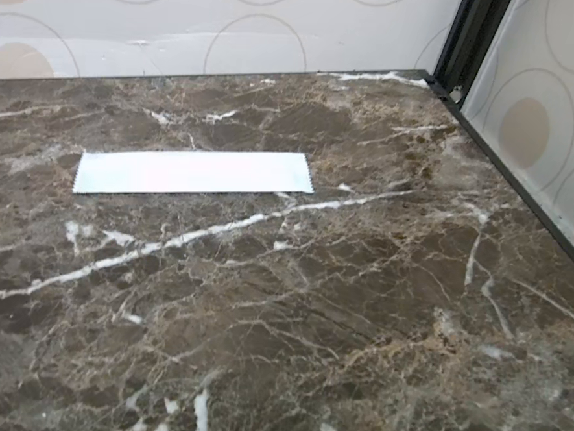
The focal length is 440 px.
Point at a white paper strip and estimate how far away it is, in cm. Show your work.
Location: (111, 172)
Edge pixels: (76, 172), (309, 172)
Size in the image = 309 - 76 = 233 px
Real size ≈ 15.9 cm
Distance = focal length * real size / size in the image = 440 * 15.9 / 233 = 30.0 cm
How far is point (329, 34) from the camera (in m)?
0.426
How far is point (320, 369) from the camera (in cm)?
21.0
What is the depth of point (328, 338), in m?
0.222
